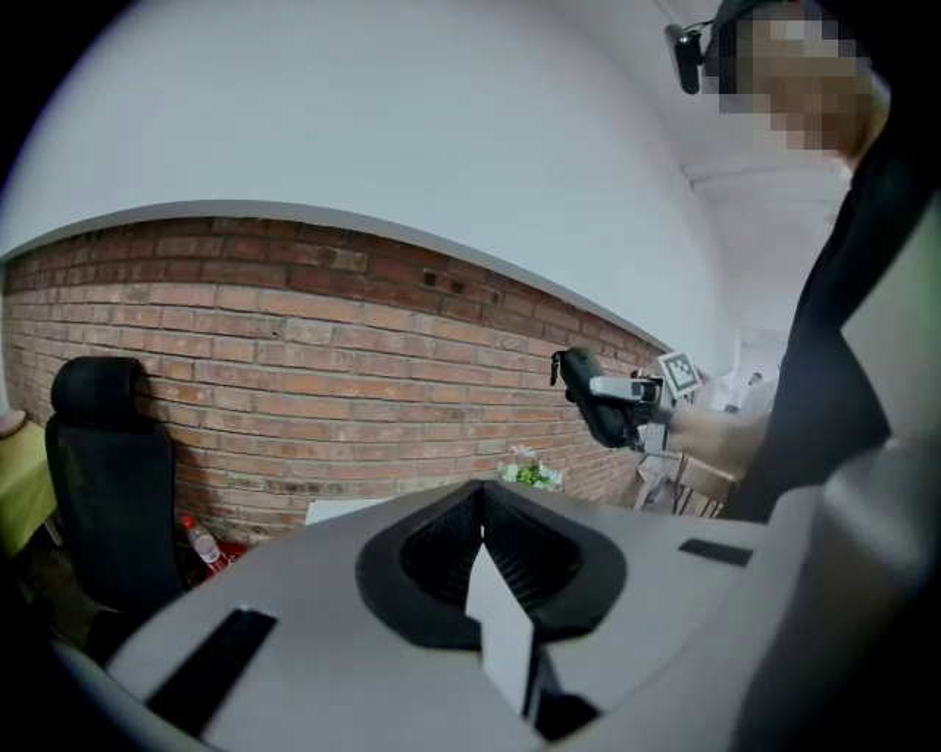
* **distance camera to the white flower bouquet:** 0.629 metres.
